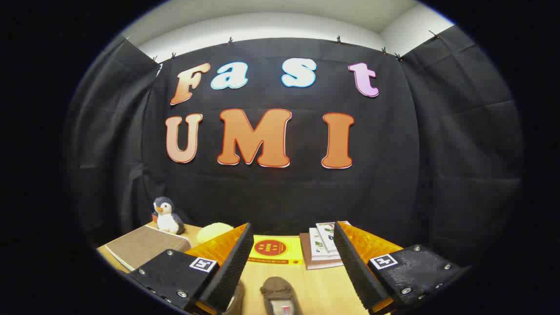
[request] What's the distance to the surface at [408, 246] from the camera position? In cm, please.
[reply] roughly 65.0cm
[request] What's the distance to the surface at [280, 219] from the camera position? In cm, please.
[reply] roughly 76.5cm
[request] What's the distance to the penguin plush at pixel [167, 217] from the camera position? In cm, please.
[reply] roughly 54.1cm
[request] What's the distance to the surface at [259, 241] from the camera position? In cm, please.
[reply] roughly 55.8cm
